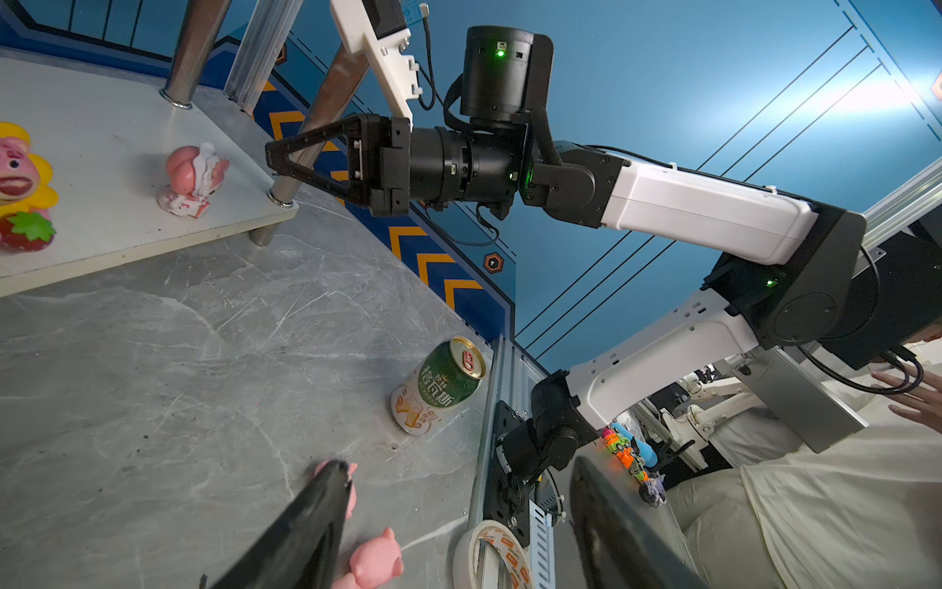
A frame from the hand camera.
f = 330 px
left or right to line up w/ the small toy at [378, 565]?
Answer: My answer: left.
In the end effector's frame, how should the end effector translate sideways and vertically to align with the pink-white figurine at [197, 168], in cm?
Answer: You'd move 21 cm left and 5 cm up.
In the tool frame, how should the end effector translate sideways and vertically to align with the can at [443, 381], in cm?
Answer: It's 1 cm left and 15 cm down.
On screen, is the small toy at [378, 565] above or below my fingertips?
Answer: In the photo, the small toy at [378, 565] is below the fingertips.
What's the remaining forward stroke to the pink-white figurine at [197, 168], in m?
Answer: Roughly 0.23 m.
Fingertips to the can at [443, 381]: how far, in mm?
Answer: About 264 mm from the can at [443, 381].
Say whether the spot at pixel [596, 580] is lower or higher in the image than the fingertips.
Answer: The spot at pixel [596, 580] is lower in the image.
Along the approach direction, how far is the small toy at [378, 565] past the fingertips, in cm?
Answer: 8 cm forward.
